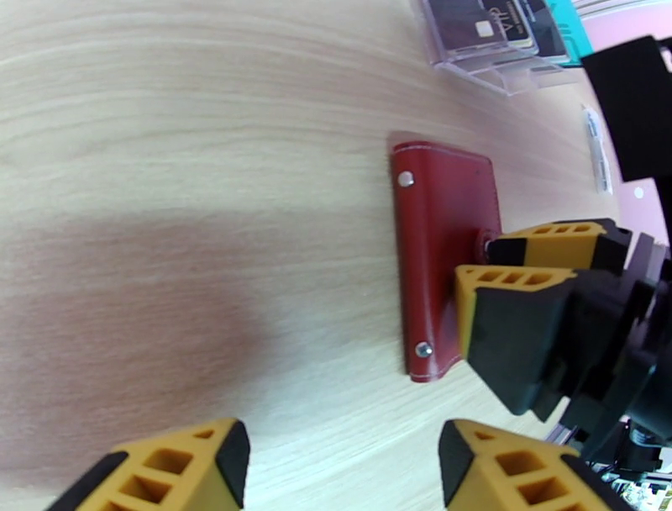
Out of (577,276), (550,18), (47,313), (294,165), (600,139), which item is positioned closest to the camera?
(47,313)

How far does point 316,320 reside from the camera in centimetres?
13.1

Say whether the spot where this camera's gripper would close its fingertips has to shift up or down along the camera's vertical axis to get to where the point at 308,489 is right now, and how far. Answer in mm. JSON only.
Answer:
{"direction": "down", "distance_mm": 48}

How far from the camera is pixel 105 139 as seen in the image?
0.089 metres

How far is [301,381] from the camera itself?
4.98 inches

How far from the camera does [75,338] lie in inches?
3.27

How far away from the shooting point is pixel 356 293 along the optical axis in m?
0.141

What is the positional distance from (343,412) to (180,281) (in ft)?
0.273

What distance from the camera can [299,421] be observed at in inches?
4.93

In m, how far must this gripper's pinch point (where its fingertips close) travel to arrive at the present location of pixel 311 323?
0.048

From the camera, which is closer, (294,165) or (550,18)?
(294,165)

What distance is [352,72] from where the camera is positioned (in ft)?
0.468

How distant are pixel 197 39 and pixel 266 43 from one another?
2.9 cm

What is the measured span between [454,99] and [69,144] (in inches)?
7.63

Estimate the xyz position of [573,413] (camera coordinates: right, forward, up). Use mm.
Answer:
(77, 87, -49)

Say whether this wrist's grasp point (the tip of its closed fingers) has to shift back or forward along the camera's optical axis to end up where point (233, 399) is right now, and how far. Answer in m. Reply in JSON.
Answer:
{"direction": "forward", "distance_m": 0.022}

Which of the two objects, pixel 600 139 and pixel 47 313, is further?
pixel 600 139

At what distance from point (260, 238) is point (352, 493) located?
0.122 metres

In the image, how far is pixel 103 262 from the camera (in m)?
0.090

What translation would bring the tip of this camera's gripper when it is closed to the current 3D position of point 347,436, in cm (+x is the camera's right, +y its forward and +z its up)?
(0.2, 4.7, -2.6)

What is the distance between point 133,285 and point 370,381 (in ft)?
0.330

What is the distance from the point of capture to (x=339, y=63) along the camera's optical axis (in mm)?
139

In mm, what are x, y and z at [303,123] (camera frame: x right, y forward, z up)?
(-13, 129, 53)

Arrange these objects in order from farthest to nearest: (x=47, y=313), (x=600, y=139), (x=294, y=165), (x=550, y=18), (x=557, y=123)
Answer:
(x=600, y=139) → (x=557, y=123) → (x=550, y=18) → (x=294, y=165) → (x=47, y=313)

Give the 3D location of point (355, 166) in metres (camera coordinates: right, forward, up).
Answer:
(0.007, 0.142, 0.039)

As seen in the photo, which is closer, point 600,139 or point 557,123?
point 557,123

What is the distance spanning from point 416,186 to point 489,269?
47mm
